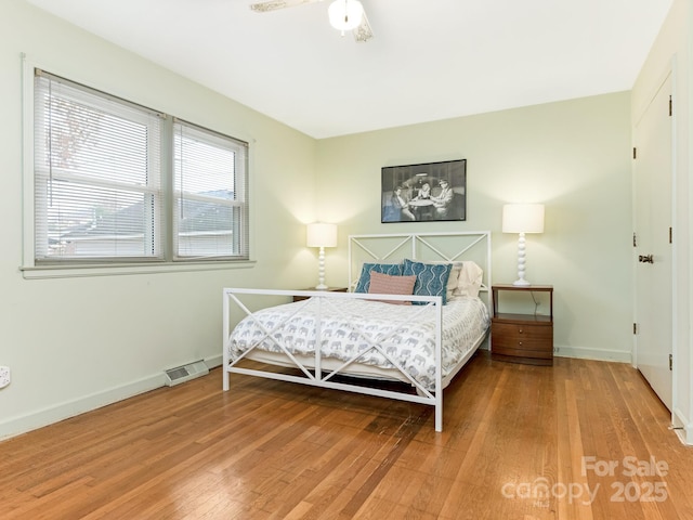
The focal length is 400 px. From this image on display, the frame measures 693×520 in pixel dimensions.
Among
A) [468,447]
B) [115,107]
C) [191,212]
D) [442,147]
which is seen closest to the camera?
[468,447]

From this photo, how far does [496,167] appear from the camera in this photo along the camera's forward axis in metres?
4.13

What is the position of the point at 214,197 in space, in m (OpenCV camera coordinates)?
(-1.21, -0.57, 3.65)

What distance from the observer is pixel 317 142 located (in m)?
5.10

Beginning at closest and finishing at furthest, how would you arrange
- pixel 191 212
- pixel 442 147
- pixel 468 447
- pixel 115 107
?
pixel 468 447 → pixel 115 107 → pixel 191 212 → pixel 442 147

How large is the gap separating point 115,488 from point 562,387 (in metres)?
2.90

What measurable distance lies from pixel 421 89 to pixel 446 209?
1.32 metres

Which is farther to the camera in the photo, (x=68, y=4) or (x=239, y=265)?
(x=239, y=265)

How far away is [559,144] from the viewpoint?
387 centimetres

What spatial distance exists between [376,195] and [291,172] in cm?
103

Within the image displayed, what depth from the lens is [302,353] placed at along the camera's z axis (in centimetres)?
270

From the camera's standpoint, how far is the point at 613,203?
3.68m

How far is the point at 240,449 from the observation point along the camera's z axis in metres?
2.06

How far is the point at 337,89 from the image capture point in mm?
3559

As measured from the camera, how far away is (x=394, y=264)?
13.7 ft

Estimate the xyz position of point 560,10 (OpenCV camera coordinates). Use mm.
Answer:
(1288, -1504, 2395)

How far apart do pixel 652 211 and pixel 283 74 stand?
2.98 meters

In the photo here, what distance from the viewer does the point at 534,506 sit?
62.0 inches

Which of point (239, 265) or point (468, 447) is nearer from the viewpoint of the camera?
point (468, 447)

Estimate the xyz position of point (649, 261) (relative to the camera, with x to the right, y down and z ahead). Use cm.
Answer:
(221, 1, 290)

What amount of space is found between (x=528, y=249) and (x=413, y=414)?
233 cm

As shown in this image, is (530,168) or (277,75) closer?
(277,75)

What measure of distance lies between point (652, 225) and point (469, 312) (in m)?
1.43
